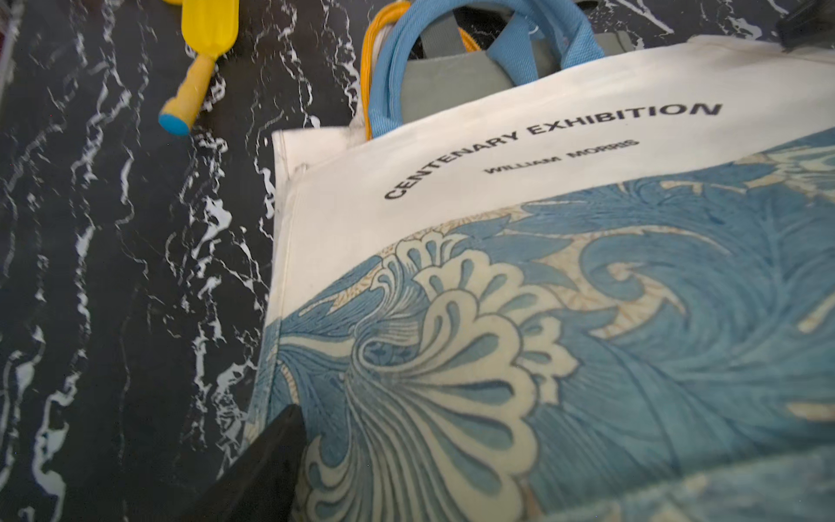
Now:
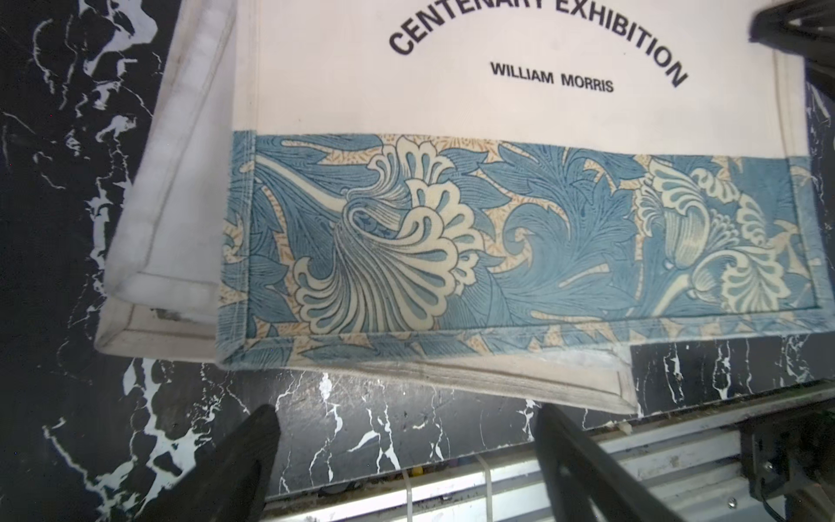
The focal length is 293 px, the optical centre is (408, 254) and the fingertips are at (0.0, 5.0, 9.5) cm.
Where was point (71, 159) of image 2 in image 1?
[185, 315]
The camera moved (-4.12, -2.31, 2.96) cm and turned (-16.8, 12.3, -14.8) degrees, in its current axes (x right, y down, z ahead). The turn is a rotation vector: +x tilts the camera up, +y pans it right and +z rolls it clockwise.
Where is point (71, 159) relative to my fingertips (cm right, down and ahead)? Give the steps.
Same point in image 1: (185, 315)
Lens distortion: small
Without the rotation = (185, 315) rotated by (16.8, -12.3, 14.8) degrees = (62, 150)
Disparity in x = 62 - 71 = -9 px, too small to triangulate
Estimated depth ≈ 17.4 cm
Right of the camera ≈ -20.1 cm
Down from the camera ≈ -5.3 cm
From the fingertips = (right, down, depth) - fingertips = (-20.1, -5.3, 17.4) - (0.0, 5.0, 9.5) = (-20.1, -10.3, 7.9) cm
If I closed now, would that point be between the fingertips? no
